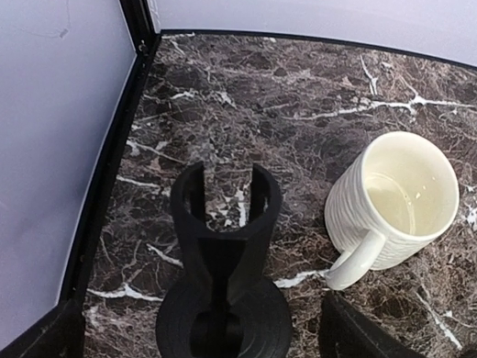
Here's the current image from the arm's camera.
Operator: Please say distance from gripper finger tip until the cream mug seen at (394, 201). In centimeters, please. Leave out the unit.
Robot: 26.0
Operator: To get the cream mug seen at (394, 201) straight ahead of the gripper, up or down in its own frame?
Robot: down
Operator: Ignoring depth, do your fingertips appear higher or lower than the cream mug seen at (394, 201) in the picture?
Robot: lower
